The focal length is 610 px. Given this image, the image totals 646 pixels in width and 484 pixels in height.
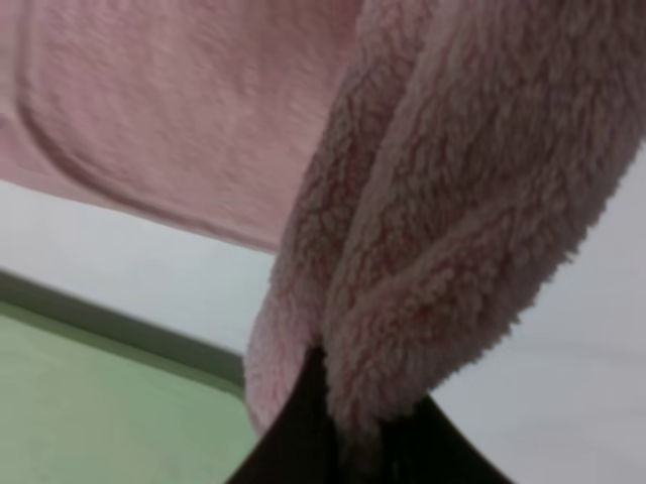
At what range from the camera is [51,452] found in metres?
0.263

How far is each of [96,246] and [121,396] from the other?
66 mm

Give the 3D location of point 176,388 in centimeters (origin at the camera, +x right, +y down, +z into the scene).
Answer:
(-5.8, 5.9, 24.6)

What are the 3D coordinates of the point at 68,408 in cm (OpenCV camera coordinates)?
(-10.3, 6.9, 25.2)

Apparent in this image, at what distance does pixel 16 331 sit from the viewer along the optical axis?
23.6 cm

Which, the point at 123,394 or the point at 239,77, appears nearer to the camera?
the point at 239,77

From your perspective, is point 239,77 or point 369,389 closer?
point 369,389

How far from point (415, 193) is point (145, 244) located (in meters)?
0.146

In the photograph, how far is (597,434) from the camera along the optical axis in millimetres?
253

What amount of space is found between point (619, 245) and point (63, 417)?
225 mm

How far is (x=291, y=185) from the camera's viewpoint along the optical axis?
0.636ft

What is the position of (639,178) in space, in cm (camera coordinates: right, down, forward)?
(10.6, -2.0, 20.6)

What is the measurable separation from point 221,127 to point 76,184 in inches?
2.21

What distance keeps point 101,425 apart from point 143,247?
0.280 feet

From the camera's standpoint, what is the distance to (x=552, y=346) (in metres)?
0.236

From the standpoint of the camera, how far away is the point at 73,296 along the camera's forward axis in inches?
9.09

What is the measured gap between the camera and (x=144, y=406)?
0.251 metres

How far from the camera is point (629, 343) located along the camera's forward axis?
234mm

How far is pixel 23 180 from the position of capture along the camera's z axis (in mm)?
210

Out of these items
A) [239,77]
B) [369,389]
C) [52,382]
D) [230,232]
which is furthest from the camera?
[52,382]

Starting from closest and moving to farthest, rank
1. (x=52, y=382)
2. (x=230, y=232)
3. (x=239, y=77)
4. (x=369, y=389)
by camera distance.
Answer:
(x=369, y=389) < (x=239, y=77) < (x=230, y=232) < (x=52, y=382)

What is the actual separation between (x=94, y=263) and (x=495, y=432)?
0.172 m

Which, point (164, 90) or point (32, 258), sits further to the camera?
point (32, 258)
